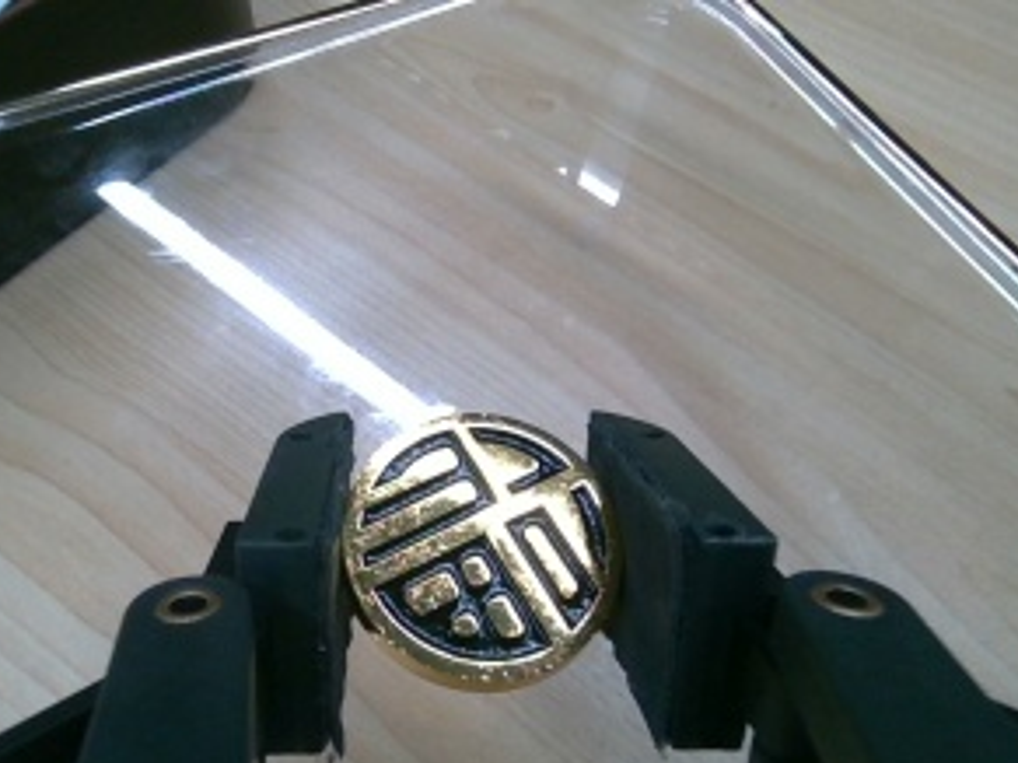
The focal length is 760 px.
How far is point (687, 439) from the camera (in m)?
0.194
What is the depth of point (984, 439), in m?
0.196
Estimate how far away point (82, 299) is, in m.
0.208
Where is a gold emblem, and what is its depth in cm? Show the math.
Pixel: (481, 568)
Endpoints: (429, 424), (532, 680)
Apparent span = √((532 - 429)² + (680 - 424)²) = 276 px
Real span ≈ 3.2 cm
Depth = focal length · real span / apparent span = 760 · 3.2 / 276 = 8.8 cm
